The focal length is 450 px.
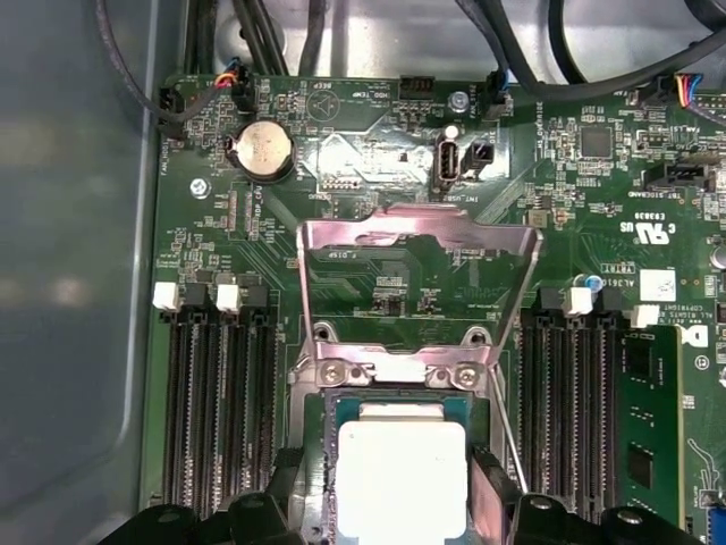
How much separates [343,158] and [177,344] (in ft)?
0.293

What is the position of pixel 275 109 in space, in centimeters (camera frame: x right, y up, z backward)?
(-3.2, 6.3, -16.8)

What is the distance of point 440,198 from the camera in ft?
0.542

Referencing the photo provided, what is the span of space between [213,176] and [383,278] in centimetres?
7.3

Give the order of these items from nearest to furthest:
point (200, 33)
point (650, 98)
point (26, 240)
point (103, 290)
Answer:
point (26, 240)
point (103, 290)
point (650, 98)
point (200, 33)

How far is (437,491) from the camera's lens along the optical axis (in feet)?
0.474

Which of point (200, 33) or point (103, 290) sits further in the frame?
point (200, 33)

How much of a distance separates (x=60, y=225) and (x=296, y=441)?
0.325 feet

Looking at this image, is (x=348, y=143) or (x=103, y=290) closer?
(x=103, y=290)

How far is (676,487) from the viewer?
0.417 feet

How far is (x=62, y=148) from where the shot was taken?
0.381 ft

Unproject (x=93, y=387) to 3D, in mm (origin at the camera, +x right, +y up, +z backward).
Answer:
(-80, -33, -134)

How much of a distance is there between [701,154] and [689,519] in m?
0.129

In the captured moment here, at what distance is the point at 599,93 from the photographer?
0.526 ft

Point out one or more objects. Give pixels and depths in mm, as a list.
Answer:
- green motherboard (590,226): 165 mm

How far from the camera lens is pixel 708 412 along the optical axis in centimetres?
16.0

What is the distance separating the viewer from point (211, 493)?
0.156m

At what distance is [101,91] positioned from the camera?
133 millimetres
